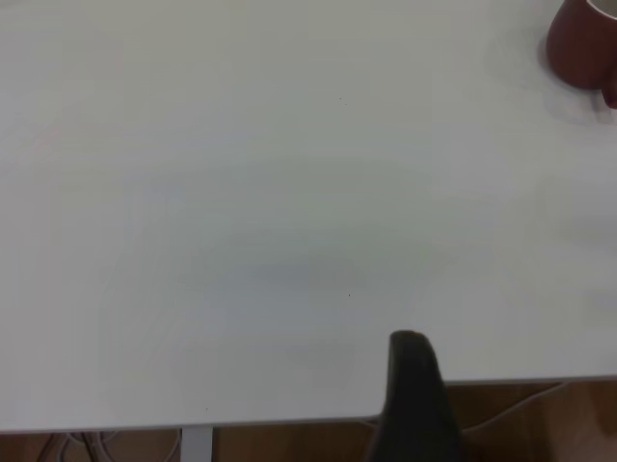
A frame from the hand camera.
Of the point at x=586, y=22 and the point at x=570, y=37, the point at x=586, y=22 is higher.
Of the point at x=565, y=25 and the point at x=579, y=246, the point at x=565, y=25 is higher.
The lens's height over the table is 460 mm.
